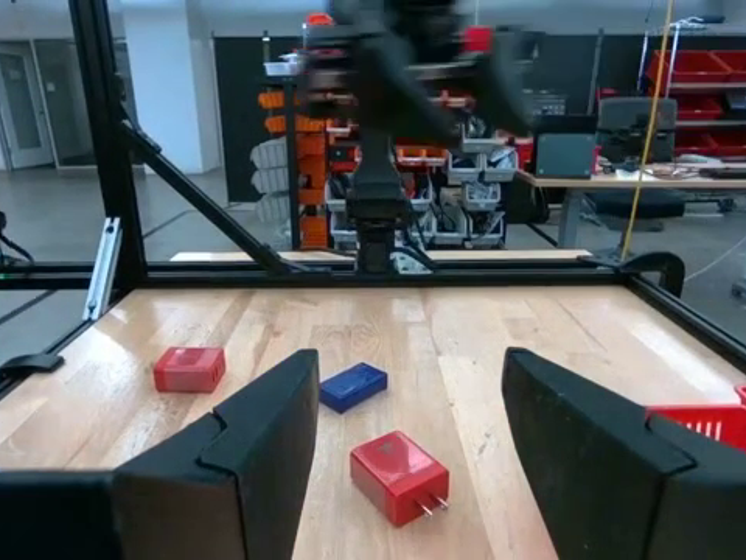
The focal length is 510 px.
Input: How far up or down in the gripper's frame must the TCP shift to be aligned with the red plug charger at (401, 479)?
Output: down: 178 millimetres
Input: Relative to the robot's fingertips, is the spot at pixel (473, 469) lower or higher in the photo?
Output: lower
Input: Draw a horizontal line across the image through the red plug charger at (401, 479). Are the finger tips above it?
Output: yes
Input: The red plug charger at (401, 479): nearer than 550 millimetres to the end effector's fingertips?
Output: yes
